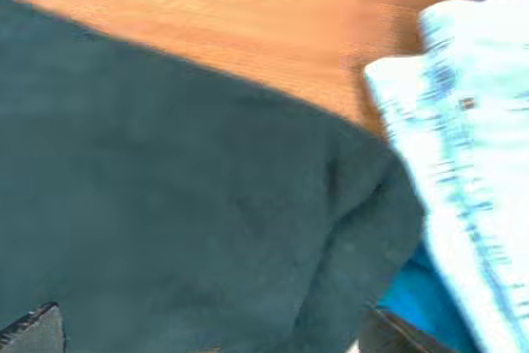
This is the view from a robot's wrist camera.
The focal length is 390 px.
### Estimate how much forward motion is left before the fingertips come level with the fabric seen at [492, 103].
roughly 214 mm

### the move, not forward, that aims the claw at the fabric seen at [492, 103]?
right: 201 mm, up: 4 mm

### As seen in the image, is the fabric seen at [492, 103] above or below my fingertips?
above

